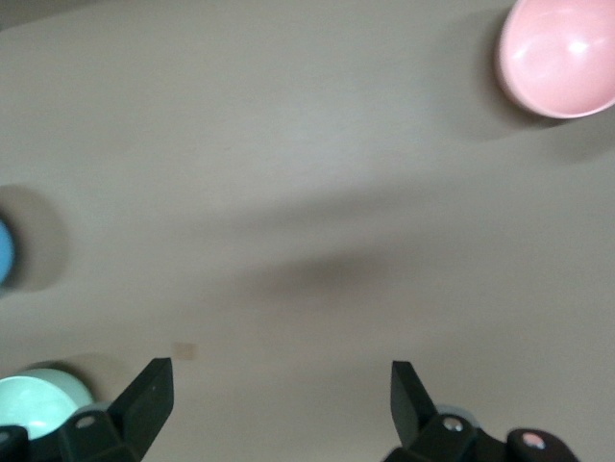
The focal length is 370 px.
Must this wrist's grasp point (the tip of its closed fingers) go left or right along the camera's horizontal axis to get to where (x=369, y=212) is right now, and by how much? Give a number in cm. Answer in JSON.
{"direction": "right", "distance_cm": 8.0}

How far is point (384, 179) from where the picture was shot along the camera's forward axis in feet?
1.404

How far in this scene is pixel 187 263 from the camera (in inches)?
17.94

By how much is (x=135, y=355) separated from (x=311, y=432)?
0.252 meters

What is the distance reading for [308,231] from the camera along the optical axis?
442 mm

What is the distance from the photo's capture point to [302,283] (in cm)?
45.3

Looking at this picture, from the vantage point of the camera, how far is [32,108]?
0.434m

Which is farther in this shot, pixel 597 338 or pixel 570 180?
pixel 597 338

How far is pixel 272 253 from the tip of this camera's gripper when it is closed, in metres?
0.289

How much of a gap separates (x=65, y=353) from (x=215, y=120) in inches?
14.25

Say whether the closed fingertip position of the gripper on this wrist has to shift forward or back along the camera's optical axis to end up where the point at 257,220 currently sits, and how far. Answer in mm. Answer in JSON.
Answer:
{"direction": "forward", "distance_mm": 279}

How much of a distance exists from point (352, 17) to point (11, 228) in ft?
1.576

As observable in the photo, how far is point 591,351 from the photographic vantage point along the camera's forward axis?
44.9 cm

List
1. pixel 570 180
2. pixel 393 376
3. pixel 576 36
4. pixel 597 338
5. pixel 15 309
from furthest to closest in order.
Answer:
pixel 15 309 > pixel 597 338 > pixel 570 180 > pixel 576 36 > pixel 393 376

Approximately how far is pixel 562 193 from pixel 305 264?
307 mm

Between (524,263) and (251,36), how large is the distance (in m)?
0.408

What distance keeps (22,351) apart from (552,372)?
680 mm

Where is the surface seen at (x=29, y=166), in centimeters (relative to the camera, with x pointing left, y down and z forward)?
(33.9, -8.0, 44.5)

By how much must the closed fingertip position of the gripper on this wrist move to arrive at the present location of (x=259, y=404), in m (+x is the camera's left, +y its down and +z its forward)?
(0.054, 0.164, 0.319)

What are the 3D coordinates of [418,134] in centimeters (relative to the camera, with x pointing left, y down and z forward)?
(-12.2, -11.1, 41.8)

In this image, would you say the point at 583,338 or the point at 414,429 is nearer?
the point at 414,429

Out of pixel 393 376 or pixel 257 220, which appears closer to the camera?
pixel 393 376

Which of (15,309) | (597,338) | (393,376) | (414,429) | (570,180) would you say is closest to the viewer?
(414,429)

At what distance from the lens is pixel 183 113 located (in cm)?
42.7

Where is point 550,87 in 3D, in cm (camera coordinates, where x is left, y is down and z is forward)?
(-25.5, -15.4, 39.0)

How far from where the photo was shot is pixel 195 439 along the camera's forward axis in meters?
0.496

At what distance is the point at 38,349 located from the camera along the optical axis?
485mm
